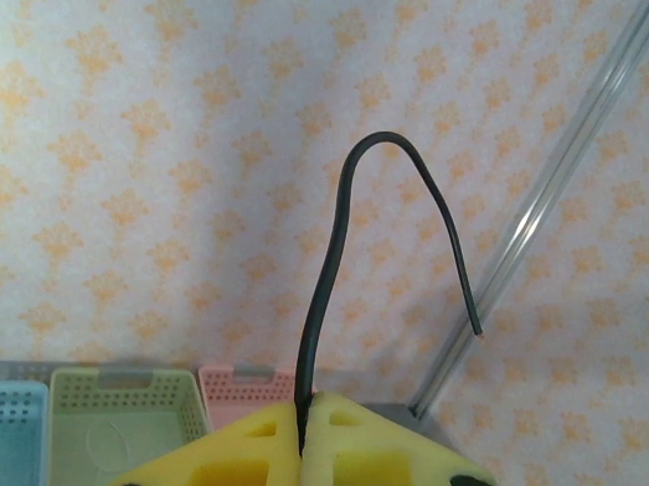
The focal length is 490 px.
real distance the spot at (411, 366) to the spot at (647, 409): 42.5 cm
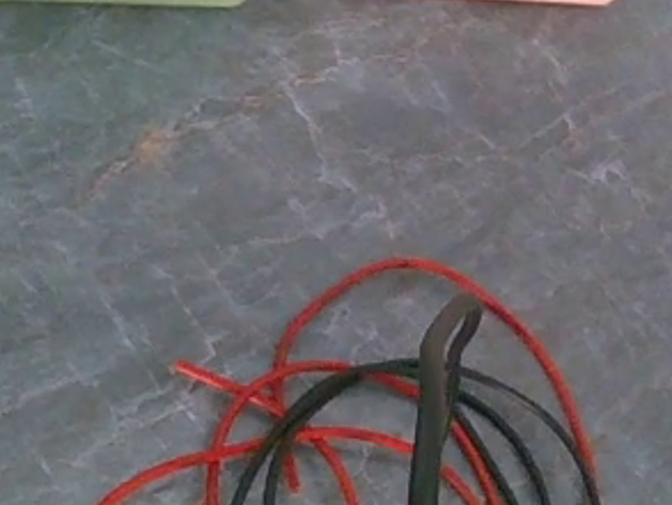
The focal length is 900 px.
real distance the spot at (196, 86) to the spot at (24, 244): 8.9 cm
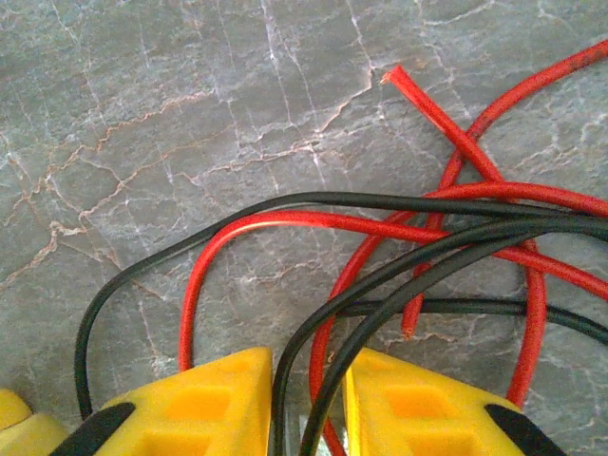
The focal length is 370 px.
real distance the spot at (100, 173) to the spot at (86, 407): 7.0 cm
